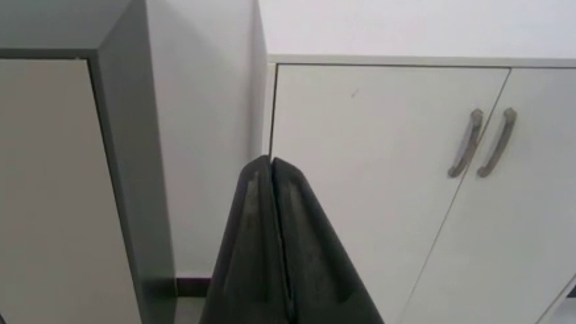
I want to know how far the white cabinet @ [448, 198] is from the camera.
about 56.7 cm
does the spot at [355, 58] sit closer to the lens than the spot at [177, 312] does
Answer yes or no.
yes
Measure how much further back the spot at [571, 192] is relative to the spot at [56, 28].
about 12.6 cm
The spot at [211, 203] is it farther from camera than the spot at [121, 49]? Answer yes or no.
yes
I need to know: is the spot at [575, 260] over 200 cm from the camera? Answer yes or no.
no
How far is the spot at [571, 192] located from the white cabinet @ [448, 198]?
about 16.4 cm
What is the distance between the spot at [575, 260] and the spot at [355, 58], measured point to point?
about 50.0 cm
